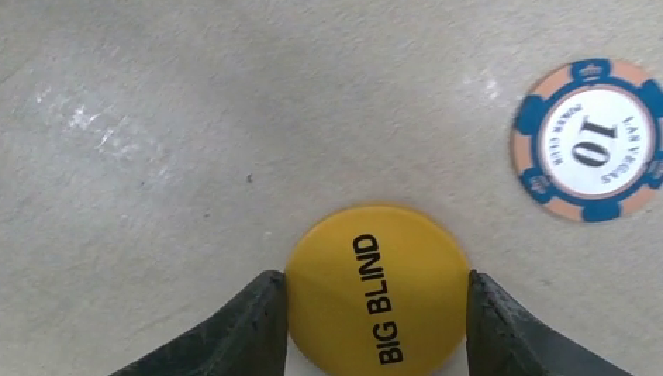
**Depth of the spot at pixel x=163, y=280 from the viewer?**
The range from the camera to the spot at pixel x=163, y=280 is 16.5 cm.

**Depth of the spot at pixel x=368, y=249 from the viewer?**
The range from the camera to the spot at pixel x=368, y=249 is 14.6 cm.

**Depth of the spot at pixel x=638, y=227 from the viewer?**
The range from the camera to the spot at pixel x=638, y=227 is 14.9 cm.

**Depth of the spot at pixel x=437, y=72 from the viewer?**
The range from the camera to the spot at pixel x=437, y=72 is 14.7 cm.

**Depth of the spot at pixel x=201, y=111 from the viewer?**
The range from the camera to the spot at pixel x=201, y=111 is 15.5 cm.

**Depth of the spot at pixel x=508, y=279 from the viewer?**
The range from the camera to the spot at pixel x=508, y=279 is 15.5 cm.

